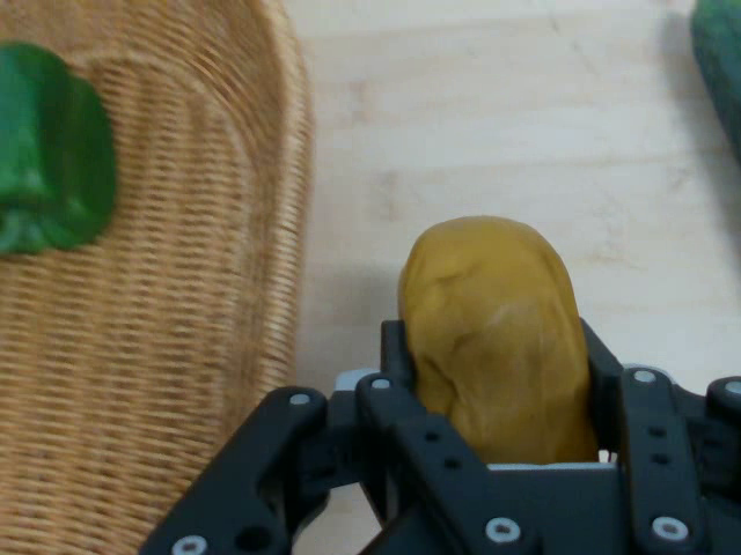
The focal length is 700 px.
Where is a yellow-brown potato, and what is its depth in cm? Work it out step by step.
Location: (497, 335)
Opposite edges: (410, 352), (583, 333)
Apparent size = sqrt((583 - 410)^2 + (352 - 333)^2) = 174 px
Physical size: about 4.2 cm
Depth = focal length * physical size / apparent size = 700 * 4.2 / 174 = 16.9 cm
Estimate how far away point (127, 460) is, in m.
0.284
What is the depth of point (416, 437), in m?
0.118
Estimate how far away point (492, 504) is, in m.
0.099
